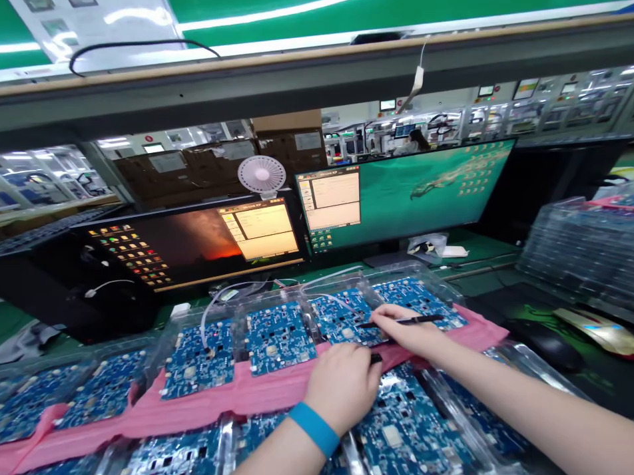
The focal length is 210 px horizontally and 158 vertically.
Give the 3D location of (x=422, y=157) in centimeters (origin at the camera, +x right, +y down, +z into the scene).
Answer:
(23.8, -24.2, 49.7)

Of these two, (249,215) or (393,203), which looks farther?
(393,203)

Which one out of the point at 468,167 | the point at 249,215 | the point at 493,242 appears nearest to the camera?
the point at 249,215

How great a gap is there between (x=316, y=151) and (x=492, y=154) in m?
0.552

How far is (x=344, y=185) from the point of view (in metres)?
0.491

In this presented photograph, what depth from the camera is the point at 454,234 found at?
2.771ft

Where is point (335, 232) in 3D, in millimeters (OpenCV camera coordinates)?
(48, -18, 583)

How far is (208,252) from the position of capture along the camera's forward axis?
516 millimetres

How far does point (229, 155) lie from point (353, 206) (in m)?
0.539

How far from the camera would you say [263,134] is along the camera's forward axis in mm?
760

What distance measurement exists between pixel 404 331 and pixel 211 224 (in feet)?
1.468

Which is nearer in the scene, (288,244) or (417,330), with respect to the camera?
(417,330)

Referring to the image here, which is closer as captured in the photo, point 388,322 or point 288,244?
point 388,322

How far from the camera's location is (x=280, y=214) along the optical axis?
0.498 metres

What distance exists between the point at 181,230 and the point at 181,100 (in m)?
0.326

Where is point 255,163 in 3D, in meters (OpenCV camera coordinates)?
(-0.122, -0.192, 0.405)

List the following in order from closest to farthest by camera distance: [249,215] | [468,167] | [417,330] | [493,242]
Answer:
[417,330]
[249,215]
[468,167]
[493,242]

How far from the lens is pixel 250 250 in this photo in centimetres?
54.4

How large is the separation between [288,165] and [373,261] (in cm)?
57.1

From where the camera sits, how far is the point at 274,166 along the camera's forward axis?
0.417m

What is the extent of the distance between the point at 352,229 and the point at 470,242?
484 mm

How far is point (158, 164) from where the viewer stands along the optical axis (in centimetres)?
72.0

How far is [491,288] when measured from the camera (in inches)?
22.26
